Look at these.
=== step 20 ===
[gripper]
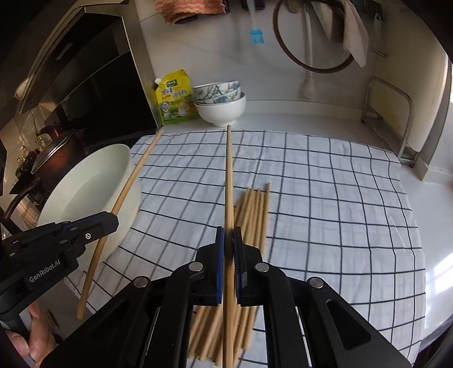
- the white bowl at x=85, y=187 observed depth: 13 inches
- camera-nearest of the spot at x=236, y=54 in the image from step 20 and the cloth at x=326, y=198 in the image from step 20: The cloth at x=326, y=198 in the image from step 20
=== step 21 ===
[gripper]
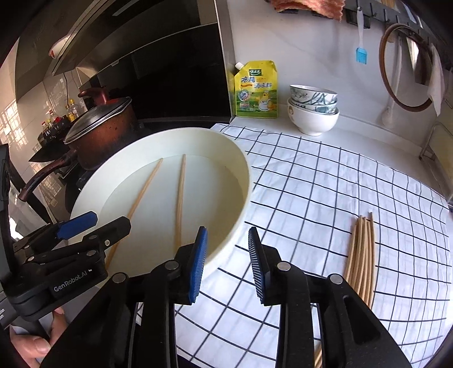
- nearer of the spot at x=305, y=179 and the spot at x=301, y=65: The spot at x=305, y=179
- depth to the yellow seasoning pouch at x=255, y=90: 17 inches
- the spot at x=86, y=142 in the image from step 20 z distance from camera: 24 inches
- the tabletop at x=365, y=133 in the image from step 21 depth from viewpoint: 15 inches
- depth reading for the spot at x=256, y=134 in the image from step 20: 14 inches
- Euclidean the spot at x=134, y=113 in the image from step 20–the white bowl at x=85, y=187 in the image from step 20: 11 inches
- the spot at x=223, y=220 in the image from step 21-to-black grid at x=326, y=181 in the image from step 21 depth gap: 2 inches
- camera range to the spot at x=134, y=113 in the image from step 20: 19 inches
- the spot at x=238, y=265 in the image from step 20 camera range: 3 inches
